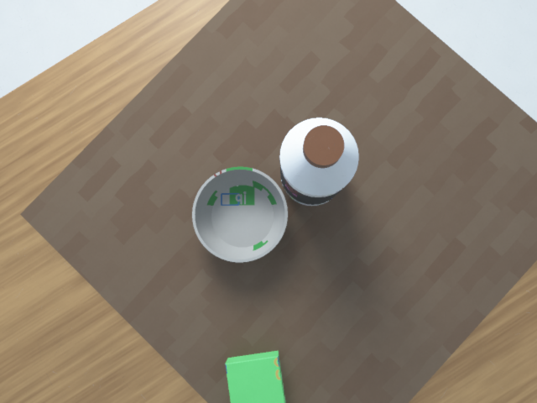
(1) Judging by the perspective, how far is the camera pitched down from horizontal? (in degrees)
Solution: 84
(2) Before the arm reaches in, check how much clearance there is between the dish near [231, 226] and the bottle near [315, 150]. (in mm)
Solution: 5
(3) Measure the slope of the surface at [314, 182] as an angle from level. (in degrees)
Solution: 56
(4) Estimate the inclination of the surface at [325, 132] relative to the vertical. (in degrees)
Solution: 90
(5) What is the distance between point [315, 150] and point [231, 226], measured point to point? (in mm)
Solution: 167
